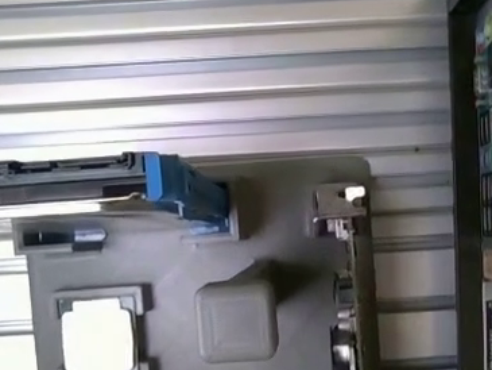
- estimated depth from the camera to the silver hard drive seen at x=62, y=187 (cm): 18
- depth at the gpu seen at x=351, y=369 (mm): 262
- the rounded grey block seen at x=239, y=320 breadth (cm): 3
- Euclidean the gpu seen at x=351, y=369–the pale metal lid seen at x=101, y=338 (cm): 16
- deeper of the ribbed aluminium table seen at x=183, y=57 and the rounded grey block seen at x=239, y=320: ribbed aluminium table
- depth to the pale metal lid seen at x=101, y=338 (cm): 32
